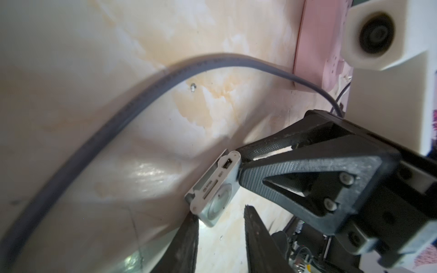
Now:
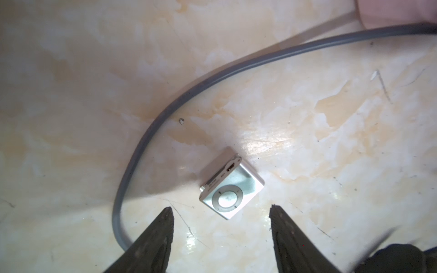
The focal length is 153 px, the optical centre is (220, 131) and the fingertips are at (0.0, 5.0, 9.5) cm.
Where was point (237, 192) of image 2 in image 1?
[229, 191]
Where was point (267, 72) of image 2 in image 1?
[259, 78]
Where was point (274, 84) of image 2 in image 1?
[259, 91]
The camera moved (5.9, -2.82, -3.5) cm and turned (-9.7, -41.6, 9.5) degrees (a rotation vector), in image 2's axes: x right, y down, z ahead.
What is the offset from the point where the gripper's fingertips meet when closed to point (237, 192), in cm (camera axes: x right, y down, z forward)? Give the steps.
In image 1: (229, 191)
Lens distortion: small
With the camera's turn undone = (229, 191) rotated by (9.7, 41.6, -9.5) degrees = (380, 166)
Parallax in x = 380 - 237 = 143 px
Pixels from centre = 380 - 220 = 160 px
Depth = (focal length * move right - pixels from centre * move ahead) / parallax = (153 * 5.9 - 160 * (-3.5)) / 143 = (902.7 - (-560)) / 143 = 1462.7 / 143 = 10.2 cm
Right of the camera ≈ 1.1 cm
Down from the camera ≈ 3.9 cm
From the fingertips = (right, down, depth) - fingertips = (1.1, 3.9, 10.2) - (0.0, 5.0, 9.5) = (1.1, -1.1, 0.7) cm
Would closing now pinch that exact spot? maybe
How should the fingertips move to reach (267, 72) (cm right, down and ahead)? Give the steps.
In image 1: (259, 78)
Lens distortion: small
With the camera's turn undone = (259, 78) rotated by (9.7, 41.6, -9.5) degrees = (439, -34)
Parallax in x = 439 - 267 = 172 px
Pixels from centre = 439 - 220 = 219 px
Depth = (focal length * move right - pixels from centre * move ahead) / parallax = (153 * 5.9 - 219 * (-3.5)) / 172 = (902.7 - (-766.5)) / 172 = 1669.2 / 172 = 9.7 cm
Right of the camera ≈ 3.0 cm
Down from the camera ≈ -3.5 cm
From the fingertips = (right, down, depth) - fingertips = (3.0, -3.5, 9.7) - (0.0, 5.0, 9.5) = (3.0, -8.5, 0.2) cm
Would closing now pinch that exact spot? no
